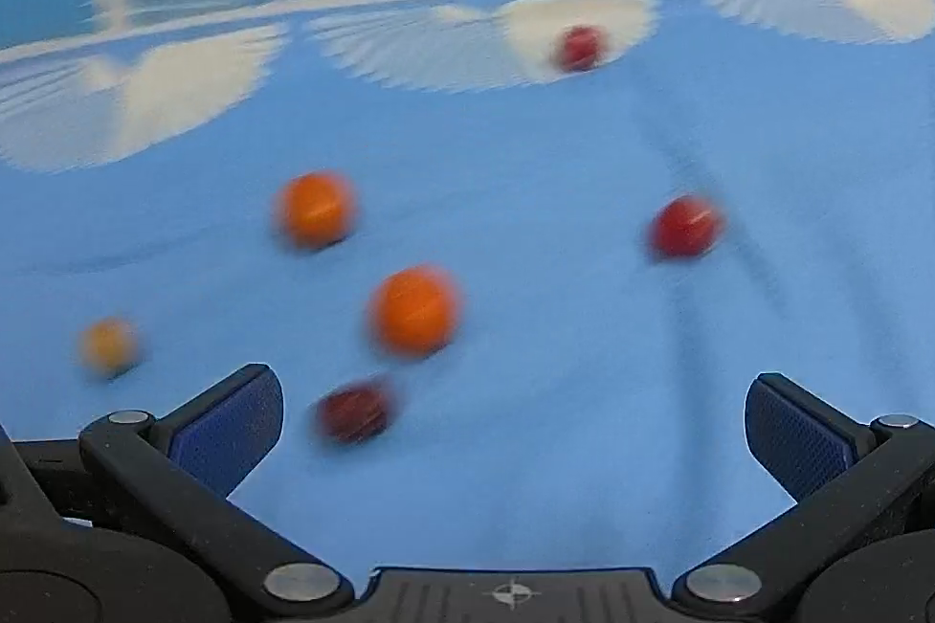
Query: Is the measured width of the dark red fruit near (356, 411) below 1 centimetre?
Result: No
Query: The small yellow fruit near (107, 346) is the target. Which way does the dark red fruit near (356, 411) have to move in the image to reach it, right or left?
Result: left
Query: Pretend the robot grabs the small yellow fruit near (107, 346) and brings it to the orange fruit near (414, 309). Does the gripper carry it left or right in the frame?
Result: right
Query: To drag the orange fruit near (414, 309) across to the dark red fruit near (356, 411), does it go up or down in the image?
Result: down
